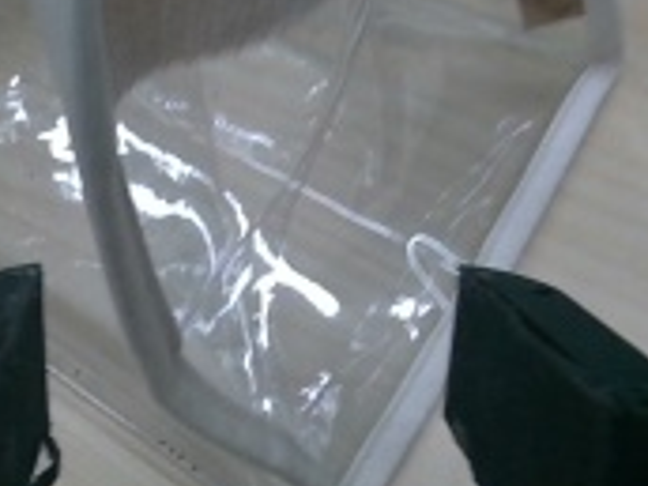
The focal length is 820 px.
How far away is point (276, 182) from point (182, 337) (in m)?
0.064

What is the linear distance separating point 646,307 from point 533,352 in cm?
18.5

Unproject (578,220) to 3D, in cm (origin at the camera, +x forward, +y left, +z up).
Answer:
(27.2, -7.7, 0.7)

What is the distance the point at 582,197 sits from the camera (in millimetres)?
277

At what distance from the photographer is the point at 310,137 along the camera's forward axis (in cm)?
28.4

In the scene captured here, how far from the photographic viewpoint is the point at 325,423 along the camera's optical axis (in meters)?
0.229

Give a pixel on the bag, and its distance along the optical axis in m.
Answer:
(231, 160), 0.277 m

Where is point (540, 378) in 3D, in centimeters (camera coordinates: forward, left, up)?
(8.5, -2.1, -1.3)

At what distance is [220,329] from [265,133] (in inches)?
3.02

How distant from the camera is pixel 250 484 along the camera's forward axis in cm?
21.8

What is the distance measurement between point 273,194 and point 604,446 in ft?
0.663

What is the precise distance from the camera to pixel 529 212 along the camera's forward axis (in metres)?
0.272

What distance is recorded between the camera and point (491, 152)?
28.5 centimetres

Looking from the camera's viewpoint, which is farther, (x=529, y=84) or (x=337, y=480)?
(x=529, y=84)

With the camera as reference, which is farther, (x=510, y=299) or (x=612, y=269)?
(x=612, y=269)

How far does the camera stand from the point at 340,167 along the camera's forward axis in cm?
27.8

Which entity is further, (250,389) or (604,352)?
(250,389)

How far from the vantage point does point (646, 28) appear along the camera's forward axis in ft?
1.054
